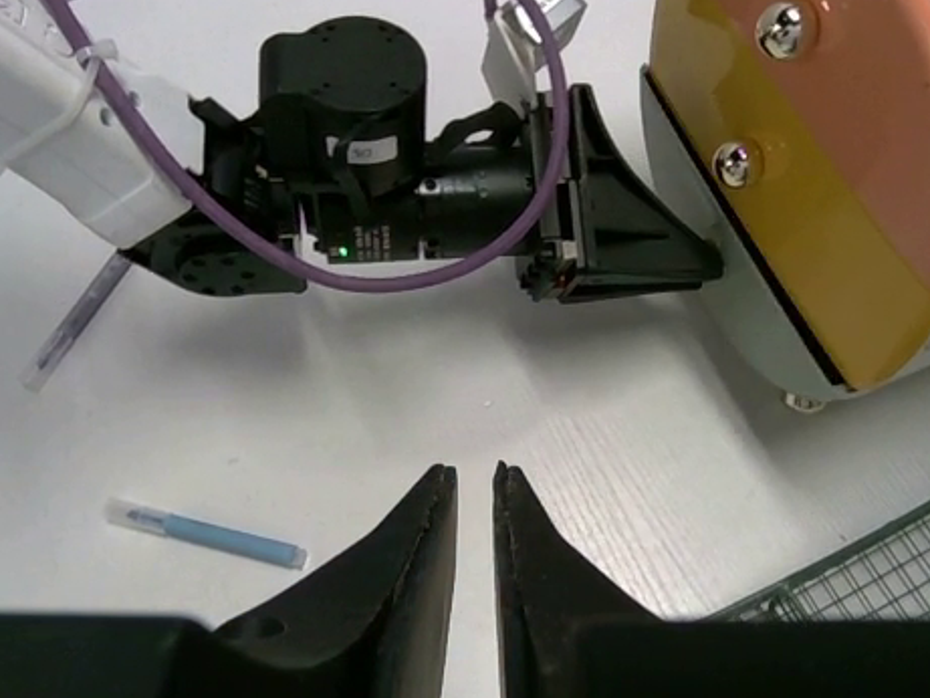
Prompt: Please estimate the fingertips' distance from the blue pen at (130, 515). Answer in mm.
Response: 366mm.

